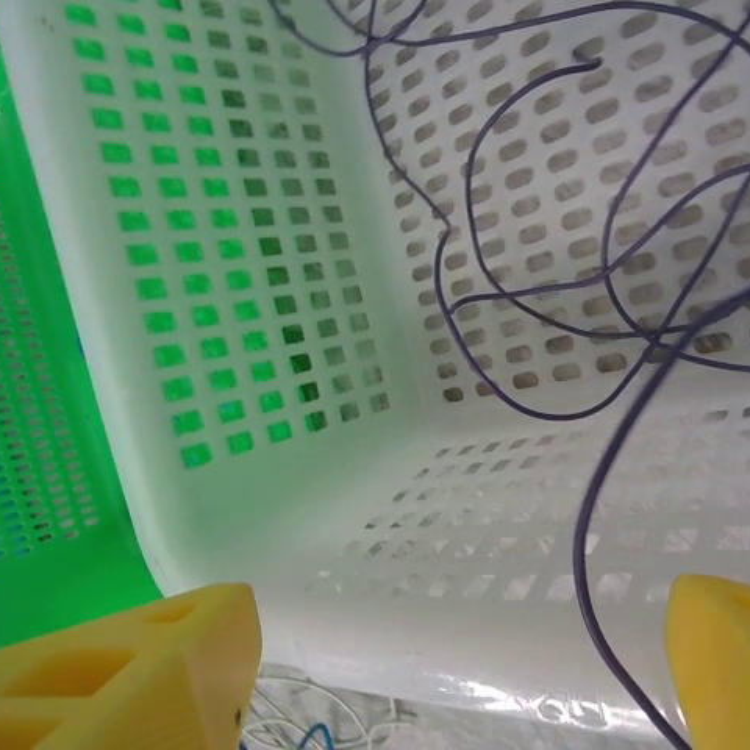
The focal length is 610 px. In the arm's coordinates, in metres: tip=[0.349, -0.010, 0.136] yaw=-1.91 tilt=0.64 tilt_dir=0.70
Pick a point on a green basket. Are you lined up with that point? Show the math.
Green basket: at (46, 550)
Where the gripper would land, going straight down: (657, 448)
Error right in the image ≈ -0.340 m
Error up in the image ≈ -0.097 m
Image right, in the arm's axes = (cos(yaw), sin(yaw)) = (cos(-1.91), sin(-1.91)) = (-0.333, -0.943)
Image up, in the arm's axes = (-sin(yaw), cos(yaw)) = (0.943, -0.333)
Move = error right * image right + error up * image up = -0.340 * (-0.333, -0.943) + (-0.097) * (0.943, -0.333) = (0.022, 0.353) m
New position = tip + move = (0.349, -0.010) + (0.022, 0.353) = (0.371, 0.343) m
Length of the move = sqrt(0.022^2 + 0.353^2) = 0.354 m
Lined up (within 0.02 m)? 0.354 >= 0.02, so no
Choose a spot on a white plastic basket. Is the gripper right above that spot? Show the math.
White plastic basket: at (244, 250)
Where the gripper would land, going straight down: (657, 448)
Error right in the image ≈ -0.122 m
Error up in the image ≈ 0.063 m
Image right, in the arm's axes = (cos(yaw), sin(yaw)) = (cos(-1.91), sin(-1.91)) = (-0.333, -0.943)
Image up, in the arm's axes = (-sin(yaw), cos(yaw)) = (0.943, -0.333)
Move = error right * image right + error up * image up = -0.122 * (-0.333, -0.943) + 0.063 * (0.943, -0.333) = (0.100, 0.094) m
New position = tip + move = (0.349, -0.010) + (0.100, 0.094) = (0.449, 0.084) m
Length of the move = sqrt(0.100^2 + 0.094^2) = 0.137 m
Lined up (within 0.02 m)? 0.137 >= 0.02, so no
